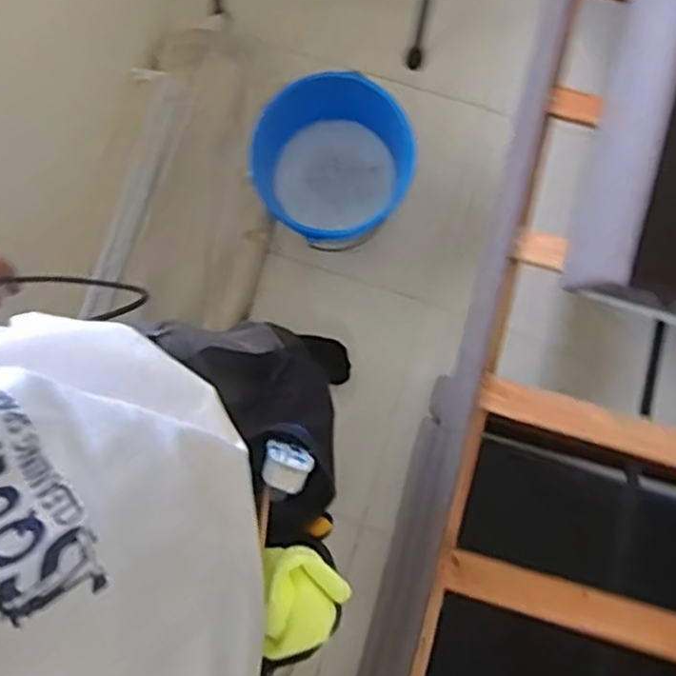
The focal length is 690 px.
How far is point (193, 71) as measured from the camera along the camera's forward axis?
1.173 meters

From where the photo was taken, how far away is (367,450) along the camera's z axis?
1299 mm

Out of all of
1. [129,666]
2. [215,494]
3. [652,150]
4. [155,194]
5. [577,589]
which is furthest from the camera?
[155,194]

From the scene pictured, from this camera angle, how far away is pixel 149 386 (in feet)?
1.366

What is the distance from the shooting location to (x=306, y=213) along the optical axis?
1200mm

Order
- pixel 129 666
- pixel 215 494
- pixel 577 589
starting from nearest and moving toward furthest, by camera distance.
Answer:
pixel 129 666 < pixel 215 494 < pixel 577 589

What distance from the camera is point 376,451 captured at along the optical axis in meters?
1.296

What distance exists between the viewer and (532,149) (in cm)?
101.8

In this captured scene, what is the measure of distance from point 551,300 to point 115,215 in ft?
2.661

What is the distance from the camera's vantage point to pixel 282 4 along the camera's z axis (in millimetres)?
1365

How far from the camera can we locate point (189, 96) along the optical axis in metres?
1.188

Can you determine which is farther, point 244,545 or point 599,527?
point 599,527

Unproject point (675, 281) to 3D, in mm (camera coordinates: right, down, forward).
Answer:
(542, -98, 1116)

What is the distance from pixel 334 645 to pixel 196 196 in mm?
773

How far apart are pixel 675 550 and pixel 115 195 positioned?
1.004m

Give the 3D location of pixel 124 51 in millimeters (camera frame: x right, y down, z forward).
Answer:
(-399, -531, 1205)

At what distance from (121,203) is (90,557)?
3.329ft

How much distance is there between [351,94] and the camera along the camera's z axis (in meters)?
1.020

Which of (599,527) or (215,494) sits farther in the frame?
(599,527)

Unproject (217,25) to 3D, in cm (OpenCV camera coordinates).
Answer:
(-23.3, -60.1, 123.7)

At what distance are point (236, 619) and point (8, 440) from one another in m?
0.174

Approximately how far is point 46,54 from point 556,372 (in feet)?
3.613
